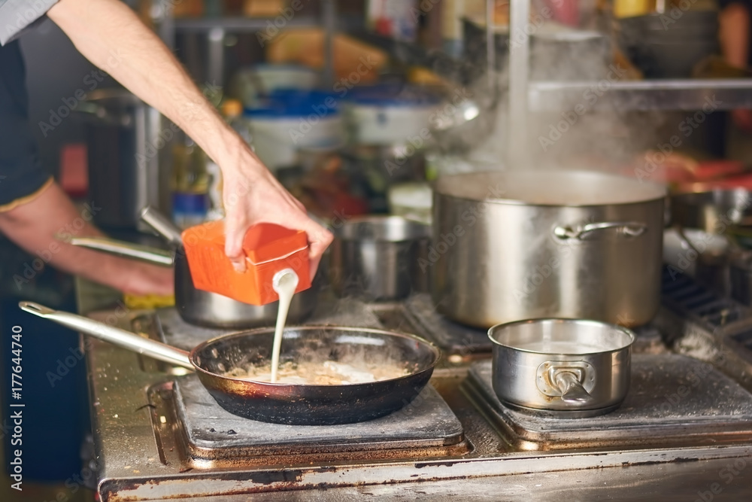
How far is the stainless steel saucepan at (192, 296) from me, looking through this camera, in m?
About 1.90 m
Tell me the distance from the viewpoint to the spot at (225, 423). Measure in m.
About 1.56 m
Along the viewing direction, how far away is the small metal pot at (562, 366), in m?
About 1.55 m
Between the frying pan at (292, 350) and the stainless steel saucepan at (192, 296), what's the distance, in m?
About 0.22 m
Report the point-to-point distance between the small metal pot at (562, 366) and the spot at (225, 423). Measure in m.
About 0.36 m
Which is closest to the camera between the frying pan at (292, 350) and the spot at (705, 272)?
The frying pan at (292, 350)
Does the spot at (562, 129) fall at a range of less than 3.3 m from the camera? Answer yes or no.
Yes
